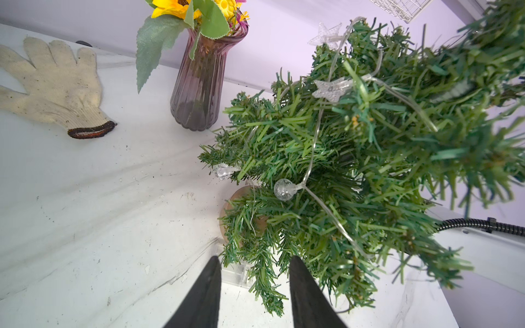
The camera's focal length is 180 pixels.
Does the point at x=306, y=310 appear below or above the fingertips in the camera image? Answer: Below
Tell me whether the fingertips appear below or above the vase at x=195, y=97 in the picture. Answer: Below
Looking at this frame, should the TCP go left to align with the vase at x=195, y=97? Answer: Yes
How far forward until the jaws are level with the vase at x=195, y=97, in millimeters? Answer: 289 mm
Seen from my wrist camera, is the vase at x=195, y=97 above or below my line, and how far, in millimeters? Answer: Up 33 mm
